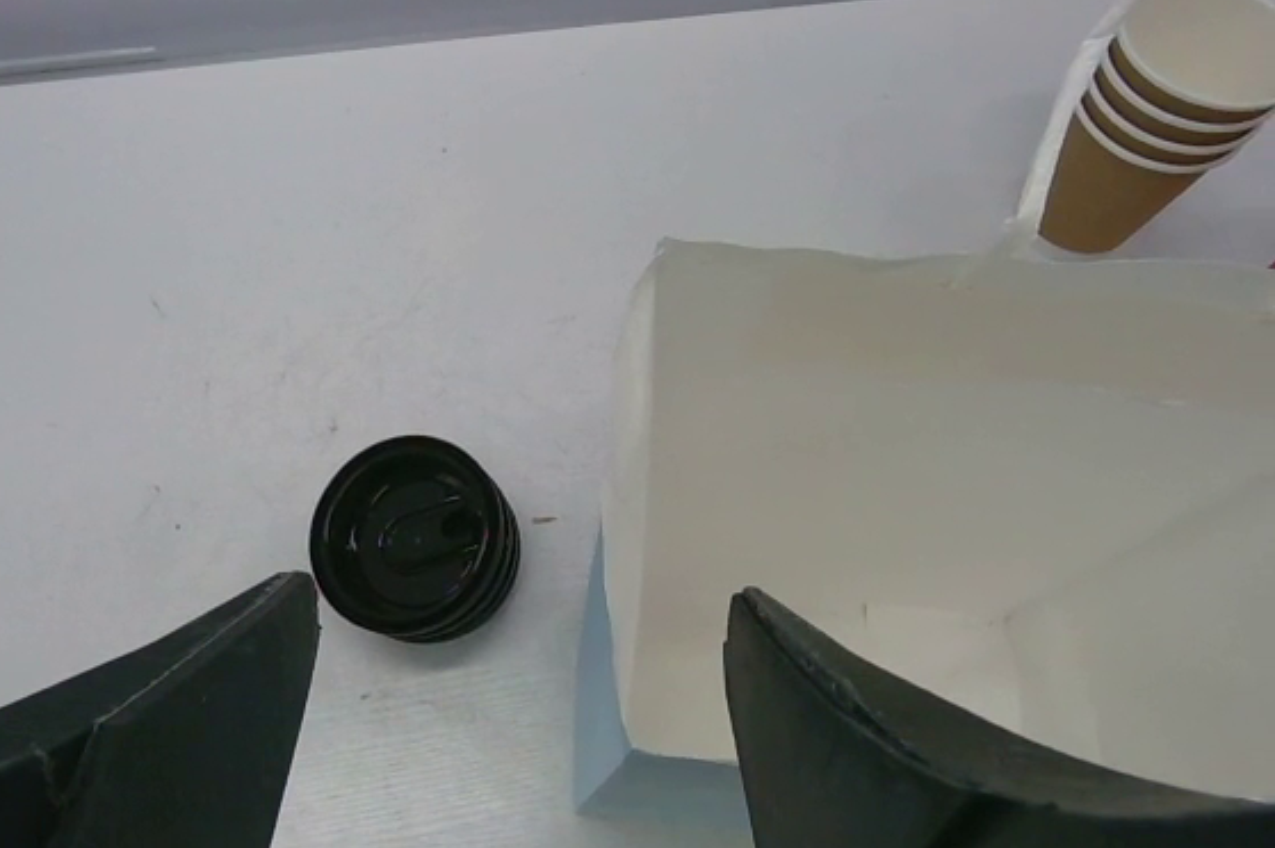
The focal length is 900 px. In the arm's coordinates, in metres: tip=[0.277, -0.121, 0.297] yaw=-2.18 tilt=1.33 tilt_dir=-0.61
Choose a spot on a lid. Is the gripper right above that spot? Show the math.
Lid: at (411, 532)
Spot straight below the gripper: (525, 805)
Error right in the image ~ -0.055 m
Error up in the image ~ 0.113 m
Image right, in the arm's axes = (cos(yaw), sin(yaw)) = (cos(-2.18), sin(-2.18)) = (-0.572, -0.820)
Image up, in the arm's axes = (-sin(yaw), cos(yaw)) = (0.820, -0.572)
Move = error right * image right + error up * image up = -0.055 * (-0.572, -0.820) + 0.113 * (0.820, -0.572) = (0.124, -0.020) m
Target = tip + move = (0.277, -0.121) + (0.124, -0.020) = (0.401, -0.141) m
Distance to move = sqrt(0.124**2 + (-0.020)**2) = 0.126 m
Lined up (within 0.02 m)? 0.126 >= 0.02, so no
